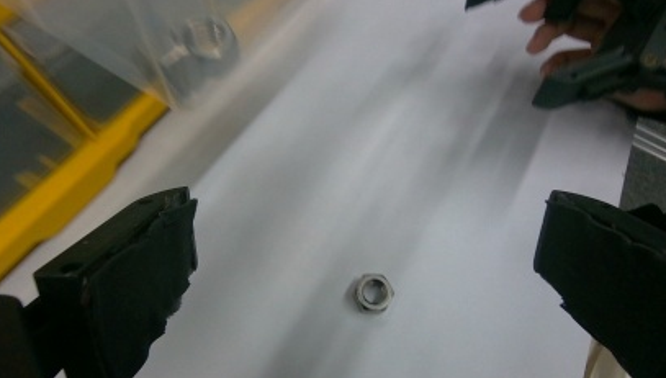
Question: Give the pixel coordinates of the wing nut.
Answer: wing nut not visible

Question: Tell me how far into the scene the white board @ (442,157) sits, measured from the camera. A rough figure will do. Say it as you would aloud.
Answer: two hundred sixty-seven millimetres

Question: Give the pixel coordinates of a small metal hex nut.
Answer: (375,292)

